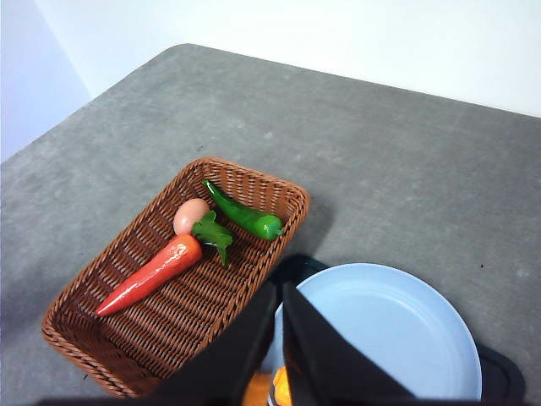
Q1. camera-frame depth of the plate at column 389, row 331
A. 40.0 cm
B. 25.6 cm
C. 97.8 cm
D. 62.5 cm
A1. A

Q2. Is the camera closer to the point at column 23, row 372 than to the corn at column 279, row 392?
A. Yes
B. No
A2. B

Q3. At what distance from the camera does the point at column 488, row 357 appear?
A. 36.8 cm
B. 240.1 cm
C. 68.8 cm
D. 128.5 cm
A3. A

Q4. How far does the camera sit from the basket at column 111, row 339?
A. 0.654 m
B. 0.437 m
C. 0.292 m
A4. B

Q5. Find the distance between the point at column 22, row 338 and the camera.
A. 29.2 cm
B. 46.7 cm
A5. B

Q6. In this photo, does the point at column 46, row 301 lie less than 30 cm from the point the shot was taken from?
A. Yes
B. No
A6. B

